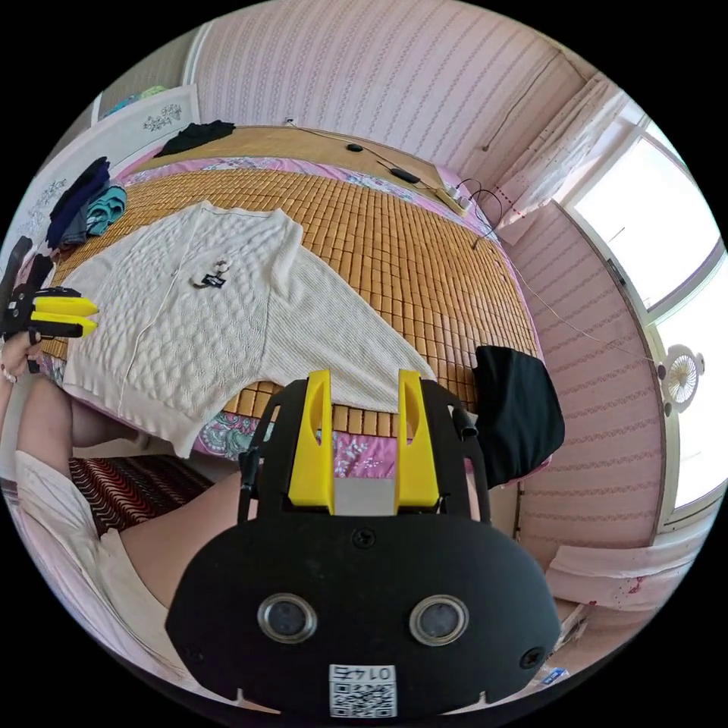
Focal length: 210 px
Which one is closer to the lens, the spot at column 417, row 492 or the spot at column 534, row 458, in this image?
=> spot at column 417, row 492
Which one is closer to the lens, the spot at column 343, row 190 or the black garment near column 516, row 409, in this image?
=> black garment near column 516, row 409
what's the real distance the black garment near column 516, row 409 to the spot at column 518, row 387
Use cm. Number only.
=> 5.6
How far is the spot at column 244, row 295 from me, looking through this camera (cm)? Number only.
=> 37.7
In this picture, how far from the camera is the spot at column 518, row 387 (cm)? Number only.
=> 43.0
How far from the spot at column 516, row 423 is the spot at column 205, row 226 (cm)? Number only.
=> 94.5
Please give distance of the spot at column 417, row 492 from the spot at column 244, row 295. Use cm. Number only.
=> 45.7
